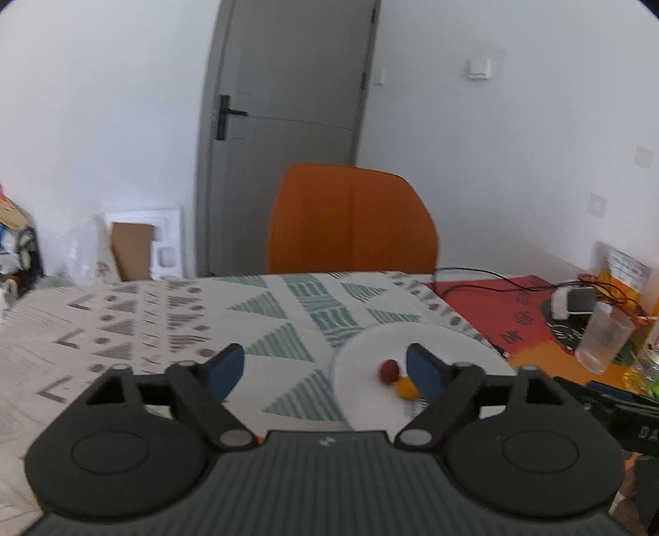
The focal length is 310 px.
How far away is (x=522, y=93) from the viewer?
682 mm

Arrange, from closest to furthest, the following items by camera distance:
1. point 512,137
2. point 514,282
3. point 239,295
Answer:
point 239,295 → point 514,282 → point 512,137

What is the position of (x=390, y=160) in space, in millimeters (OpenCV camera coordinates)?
(302, -556, 1380)

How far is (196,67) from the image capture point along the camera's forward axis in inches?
44.69

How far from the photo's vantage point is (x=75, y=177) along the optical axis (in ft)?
3.626

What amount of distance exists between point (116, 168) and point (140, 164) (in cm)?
13.4

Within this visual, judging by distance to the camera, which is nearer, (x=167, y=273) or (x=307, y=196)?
(x=307, y=196)

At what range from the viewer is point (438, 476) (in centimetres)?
4.6

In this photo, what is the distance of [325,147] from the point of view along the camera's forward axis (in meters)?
1.575

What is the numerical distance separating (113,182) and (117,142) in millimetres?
208

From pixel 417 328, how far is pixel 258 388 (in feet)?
0.611

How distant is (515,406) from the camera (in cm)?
6.5

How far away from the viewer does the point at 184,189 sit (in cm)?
139.2

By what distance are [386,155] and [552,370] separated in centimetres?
128.5

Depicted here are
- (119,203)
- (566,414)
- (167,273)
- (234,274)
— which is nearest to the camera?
(566,414)

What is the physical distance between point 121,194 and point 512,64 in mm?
1768

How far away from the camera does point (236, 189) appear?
4.890 ft

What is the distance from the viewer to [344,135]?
62.31 inches

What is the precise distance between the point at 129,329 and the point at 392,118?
1428 millimetres

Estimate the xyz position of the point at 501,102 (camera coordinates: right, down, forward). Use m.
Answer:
(0.571, -0.566, 0.765)

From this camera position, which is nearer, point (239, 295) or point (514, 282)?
point (239, 295)

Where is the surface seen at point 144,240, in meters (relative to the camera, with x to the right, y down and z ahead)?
(-0.937, -0.179, 1.364)

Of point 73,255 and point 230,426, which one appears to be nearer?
point 230,426
